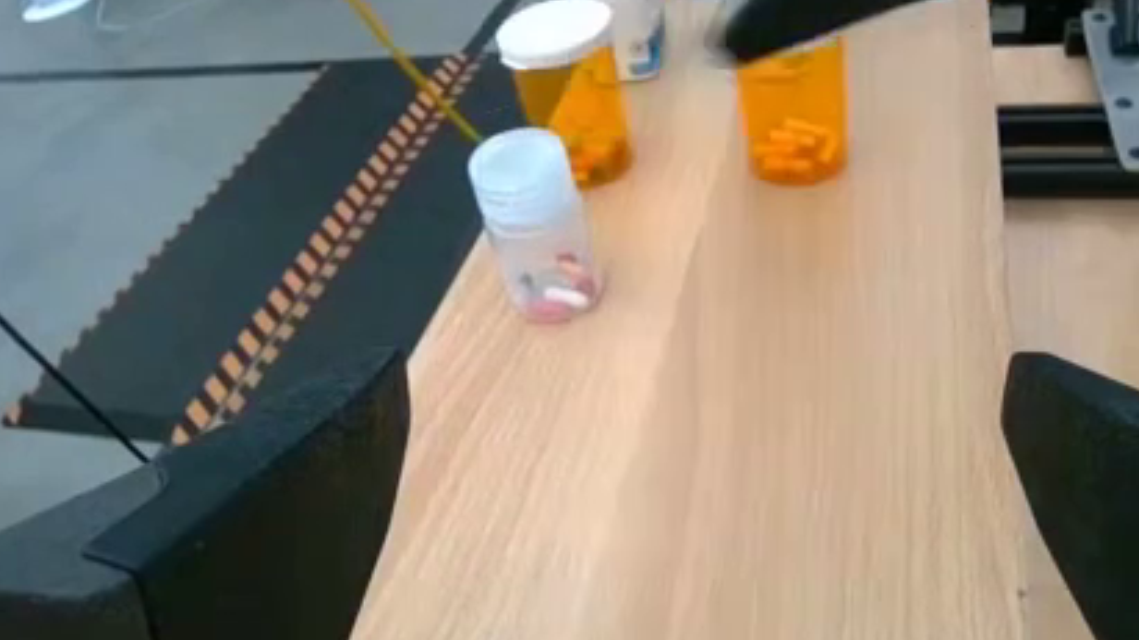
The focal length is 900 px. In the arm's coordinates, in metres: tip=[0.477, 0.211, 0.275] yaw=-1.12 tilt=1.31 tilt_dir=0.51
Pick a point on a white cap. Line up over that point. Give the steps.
White cap: at (555, 29)
Going straight down, the gripper lands: below the image
Offset right in the image ~ -0.047 m
Offset up in the image ~ 0.246 m
Image right, in the arm's axes = (cos(yaw), sin(yaw)) = (cos(-1.12), sin(-1.12)) = (0.436, -0.900)
Image up, in the arm's axes = (-sin(yaw), cos(yaw)) = (0.900, 0.436)
Move = offset right * image right + offset up * image up = -0.047 * (0.436, -0.900) + 0.246 * (0.900, 0.436) = (0.201, 0.150) m
Goal = tip + move = (0.477, 0.211) + (0.201, 0.150) = (0.678, 0.361) m
Distance to move = sqrt(0.201**2 + 0.150**2) = 0.251 m
Lined up before moving (within 0.02 m)? 0.251 >= 0.02, so no
